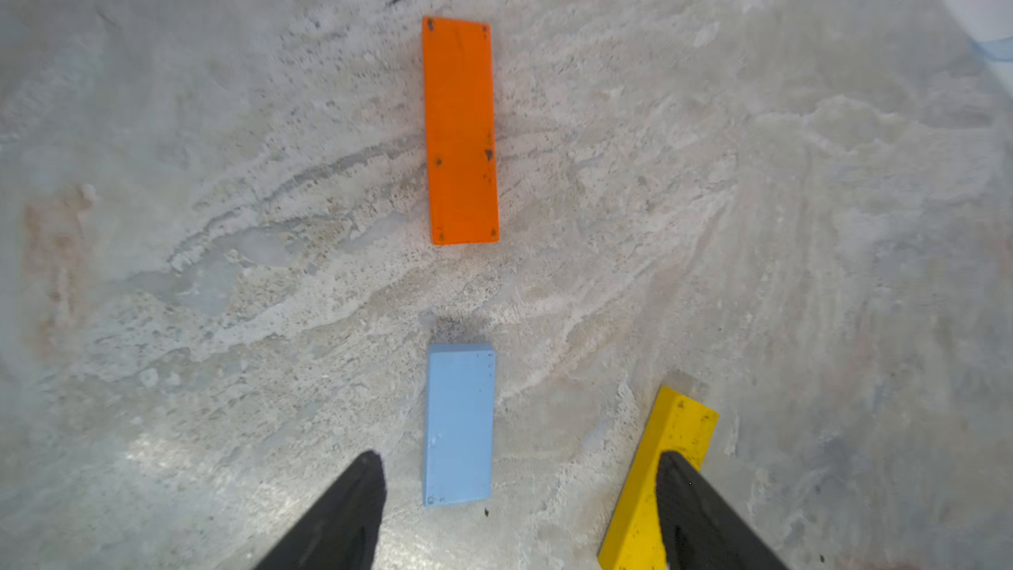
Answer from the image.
The width of the light blue block at pixel (460, 424) is 29 mm.
Between the light blue block at pixel (460, 424) and the longer orange block at pixel (460, 130), the distance is 116 mm.
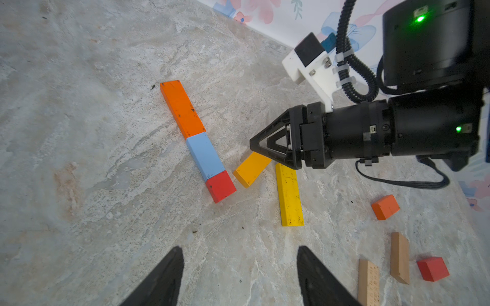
The width of the short red brick at pixel (220, 185) is 32 mm.
Between the red cube at pixel (432, 268) and the short amber-yellow brick at pixel (251, 169), the distance is 389 mm.
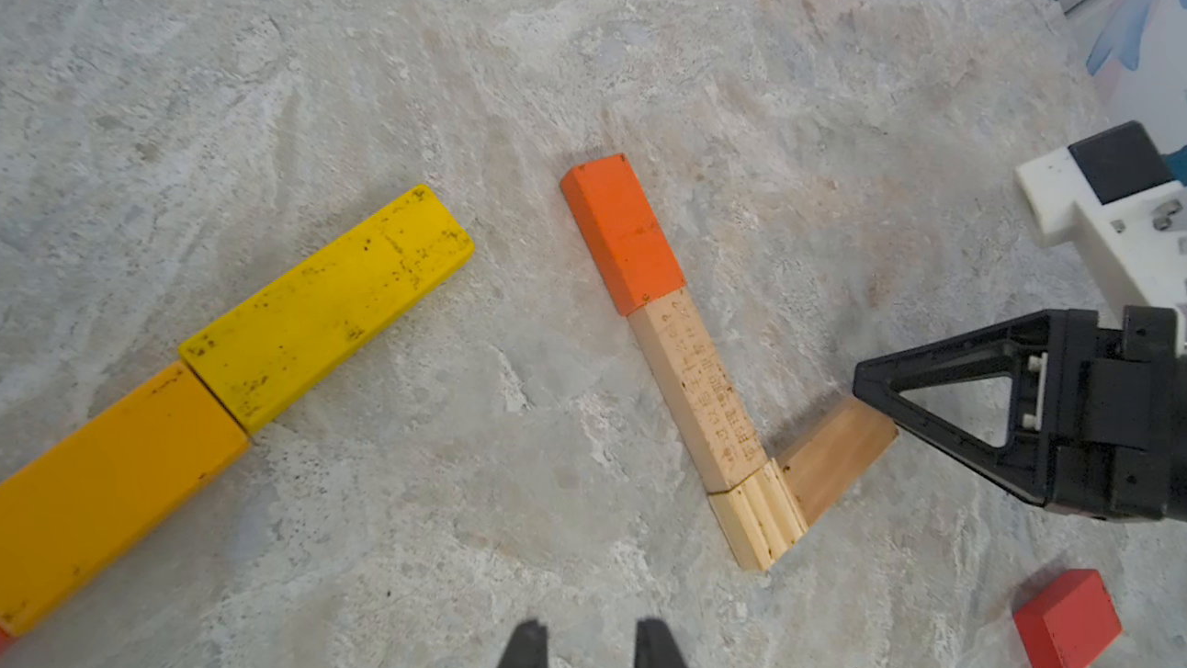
The width of the yellow block at pixel (327, 306) is 31 mm.
